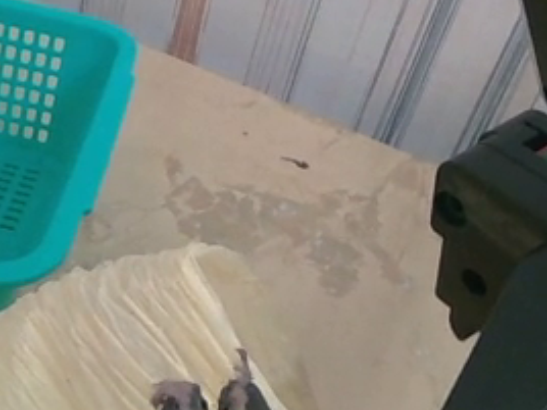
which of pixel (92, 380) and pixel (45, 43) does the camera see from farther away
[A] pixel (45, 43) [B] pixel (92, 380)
A
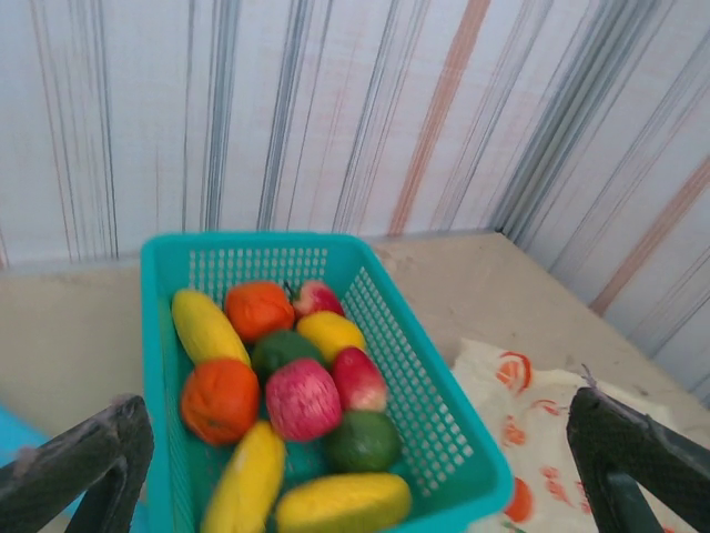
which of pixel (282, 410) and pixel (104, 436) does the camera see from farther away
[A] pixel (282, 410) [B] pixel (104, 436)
A
